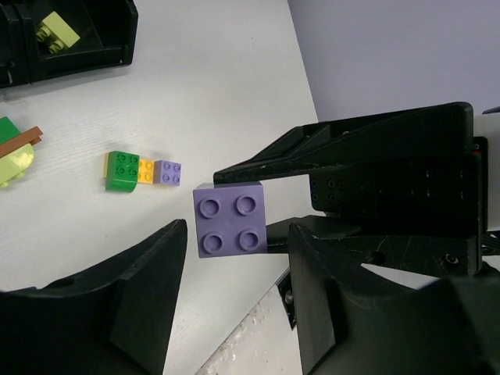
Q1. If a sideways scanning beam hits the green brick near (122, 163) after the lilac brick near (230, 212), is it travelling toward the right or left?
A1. Left.

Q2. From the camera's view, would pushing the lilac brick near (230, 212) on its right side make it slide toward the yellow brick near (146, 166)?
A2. Yes.

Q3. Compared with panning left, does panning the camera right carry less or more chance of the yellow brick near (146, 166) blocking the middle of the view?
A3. Less.

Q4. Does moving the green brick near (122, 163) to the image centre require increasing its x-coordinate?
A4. Yes.

